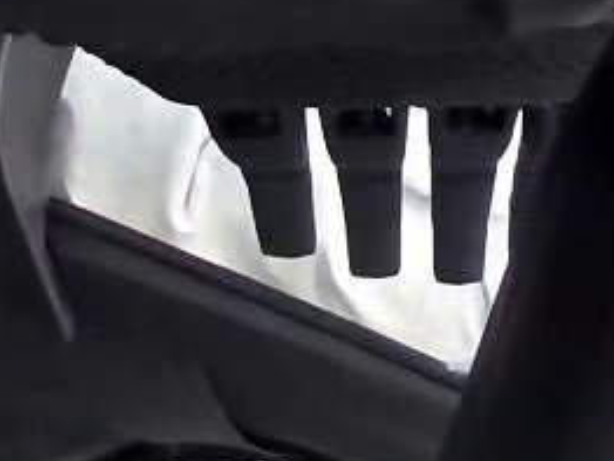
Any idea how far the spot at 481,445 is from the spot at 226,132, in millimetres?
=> 96 millimetres.
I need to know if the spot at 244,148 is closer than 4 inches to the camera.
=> No.
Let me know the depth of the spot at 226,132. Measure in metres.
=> 0.145 metres.
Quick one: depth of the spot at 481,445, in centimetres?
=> 6.1 centimetres.
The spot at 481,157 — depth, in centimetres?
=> 14.3 centimetres.
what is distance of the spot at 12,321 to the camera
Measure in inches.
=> 13.1 inches.
